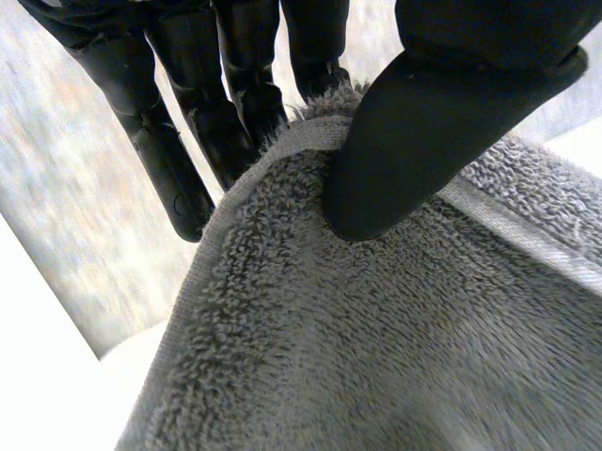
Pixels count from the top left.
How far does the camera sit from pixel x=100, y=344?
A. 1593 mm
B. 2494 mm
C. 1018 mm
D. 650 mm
D
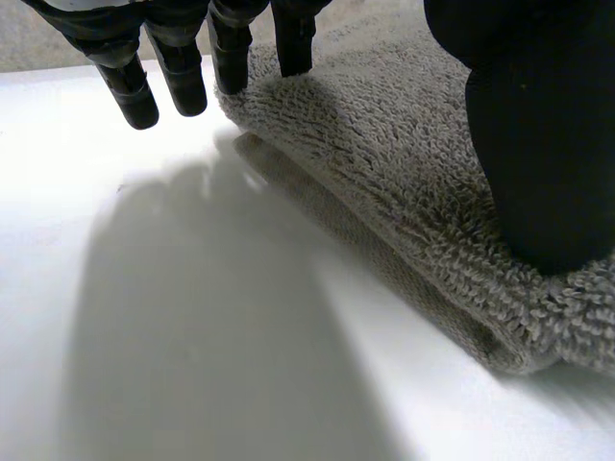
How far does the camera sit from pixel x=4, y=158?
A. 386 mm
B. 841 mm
A
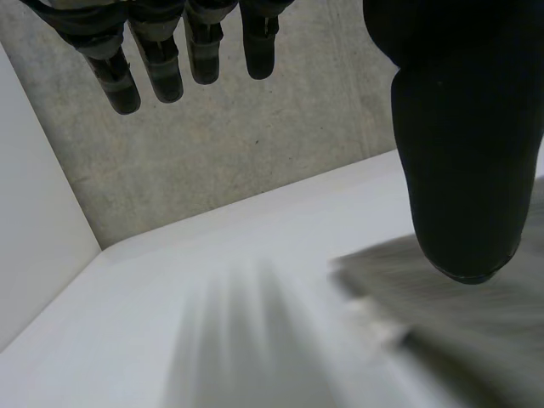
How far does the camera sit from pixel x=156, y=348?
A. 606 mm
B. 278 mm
B
